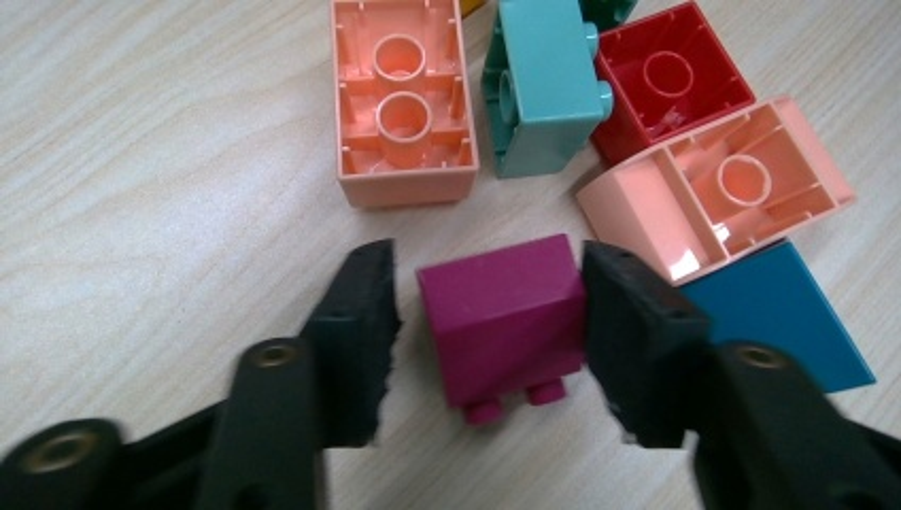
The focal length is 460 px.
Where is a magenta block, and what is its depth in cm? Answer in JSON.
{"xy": [504, 294], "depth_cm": 8.5}
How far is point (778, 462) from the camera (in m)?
0.05
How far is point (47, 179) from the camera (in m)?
0.12
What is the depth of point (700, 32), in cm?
11.8
